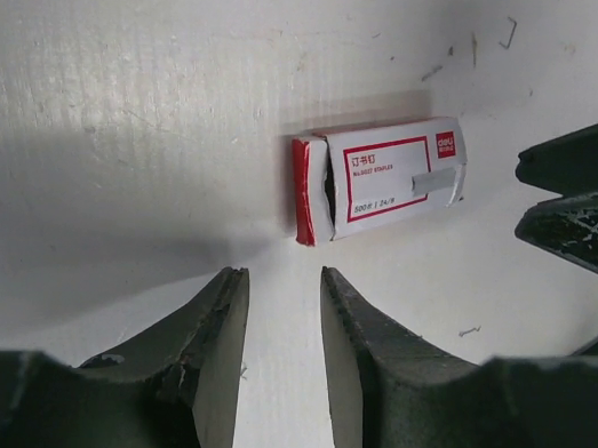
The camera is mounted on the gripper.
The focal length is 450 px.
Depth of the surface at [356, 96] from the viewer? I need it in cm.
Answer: About 17 cm.
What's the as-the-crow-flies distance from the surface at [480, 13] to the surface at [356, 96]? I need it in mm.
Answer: About 79 mm.
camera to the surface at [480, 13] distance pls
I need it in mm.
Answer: About 198 mm.
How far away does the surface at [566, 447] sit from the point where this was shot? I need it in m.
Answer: About 0.03 m.
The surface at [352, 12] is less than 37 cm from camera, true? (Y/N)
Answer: Y.
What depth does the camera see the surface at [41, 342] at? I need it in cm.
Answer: About 13 cm.
